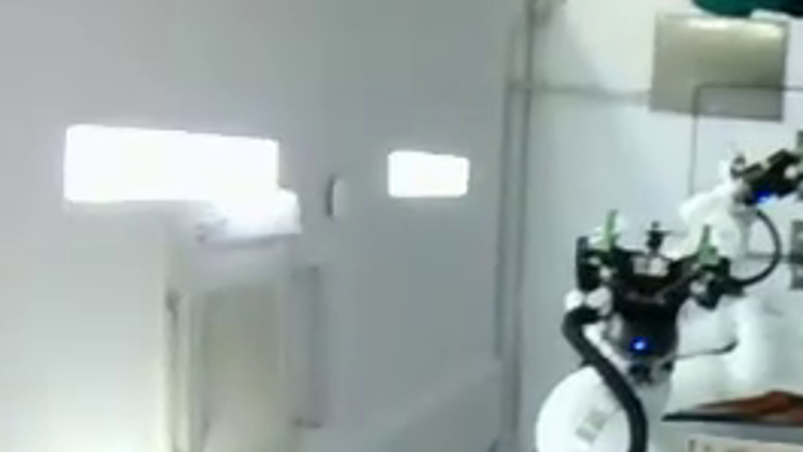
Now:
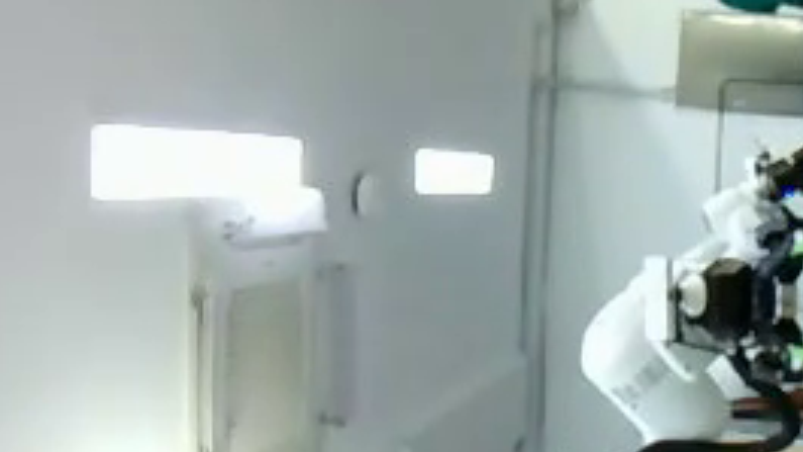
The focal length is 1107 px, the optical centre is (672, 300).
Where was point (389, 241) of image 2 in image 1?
[363, 243]
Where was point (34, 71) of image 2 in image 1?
[10, 74]
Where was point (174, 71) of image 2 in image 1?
[149, 74]
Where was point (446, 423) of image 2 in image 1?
[421, 426]
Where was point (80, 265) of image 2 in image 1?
[55, 269]
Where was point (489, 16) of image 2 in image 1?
[464, 19]
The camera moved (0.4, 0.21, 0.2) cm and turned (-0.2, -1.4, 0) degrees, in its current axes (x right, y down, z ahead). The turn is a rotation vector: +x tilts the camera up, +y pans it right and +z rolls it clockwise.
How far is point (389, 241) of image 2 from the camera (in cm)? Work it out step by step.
Same point in image 1: (363, 243)
Lens distortion: small
With the camera's turn undone = (363, 243) rotated by (0.2, 1.4, 0) degrees = (392, 240)
Parallax in x = 392 - 389 = 3 px, too small to triangulate
Depth ~ 377.2 cm
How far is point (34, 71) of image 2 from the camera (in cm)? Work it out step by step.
Same point in image 1: (10, 74)
Lens distortion: too large to triangulate
Depth ~ 187.9 cm
